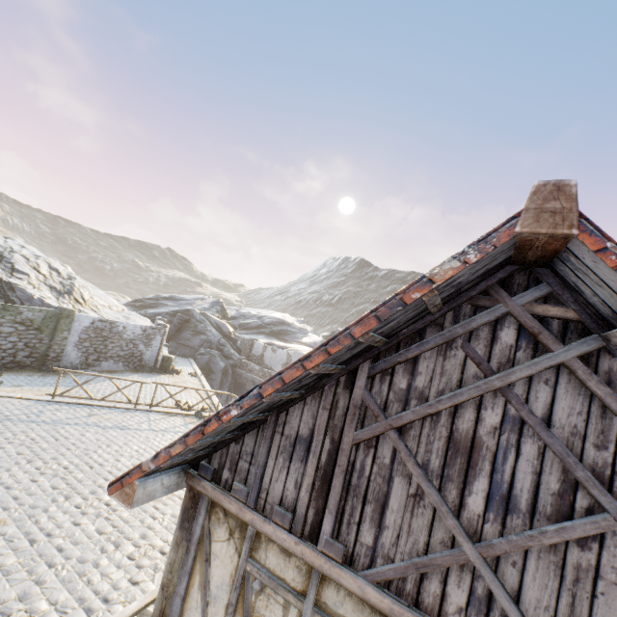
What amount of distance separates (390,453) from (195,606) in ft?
9.62

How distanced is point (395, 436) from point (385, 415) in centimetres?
17

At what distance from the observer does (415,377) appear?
256 cm

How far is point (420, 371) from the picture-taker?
2.54 m

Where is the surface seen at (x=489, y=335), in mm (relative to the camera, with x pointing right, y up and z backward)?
(1390, -211, -2373)

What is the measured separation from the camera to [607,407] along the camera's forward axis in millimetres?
1989

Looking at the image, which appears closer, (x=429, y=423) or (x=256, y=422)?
(x=429, y=423)

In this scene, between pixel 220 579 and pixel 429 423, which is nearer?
pixel 429 423

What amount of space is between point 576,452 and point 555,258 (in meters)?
1.28

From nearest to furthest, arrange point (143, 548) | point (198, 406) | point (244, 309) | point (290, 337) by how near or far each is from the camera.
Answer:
point (143, 548) → point (198, 406) → point (290, 337) → point (244, 309)

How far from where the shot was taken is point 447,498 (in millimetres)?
2297

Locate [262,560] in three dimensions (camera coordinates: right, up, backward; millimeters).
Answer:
(-463, -2547, -3117)

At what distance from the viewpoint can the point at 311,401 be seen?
9.61ft

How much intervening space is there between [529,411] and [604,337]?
2.21 ft

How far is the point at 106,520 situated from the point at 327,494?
664 centimetres

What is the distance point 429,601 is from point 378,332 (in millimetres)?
1973

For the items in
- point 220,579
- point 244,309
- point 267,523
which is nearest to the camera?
point 267,523

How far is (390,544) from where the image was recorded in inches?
94.8

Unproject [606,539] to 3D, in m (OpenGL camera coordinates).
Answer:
(1.83, -1.41, -1.89)

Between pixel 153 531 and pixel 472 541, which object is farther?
pixel 153 531

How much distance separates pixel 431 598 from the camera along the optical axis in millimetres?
2229

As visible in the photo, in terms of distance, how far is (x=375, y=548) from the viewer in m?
2.45

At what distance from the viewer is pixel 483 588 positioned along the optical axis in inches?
83.0
